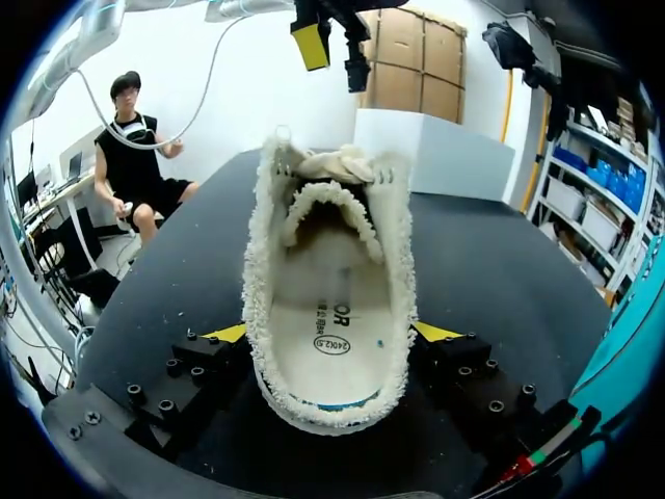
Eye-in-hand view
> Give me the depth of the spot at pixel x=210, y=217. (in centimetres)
24.2 centimetres
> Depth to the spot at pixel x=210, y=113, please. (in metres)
1.149 metres
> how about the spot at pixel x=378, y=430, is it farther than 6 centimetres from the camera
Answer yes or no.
yes
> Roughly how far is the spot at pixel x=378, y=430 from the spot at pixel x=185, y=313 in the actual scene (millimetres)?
144 millimetres
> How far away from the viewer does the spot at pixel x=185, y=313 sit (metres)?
0.126 metres
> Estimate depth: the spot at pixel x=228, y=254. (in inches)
7.3 inches
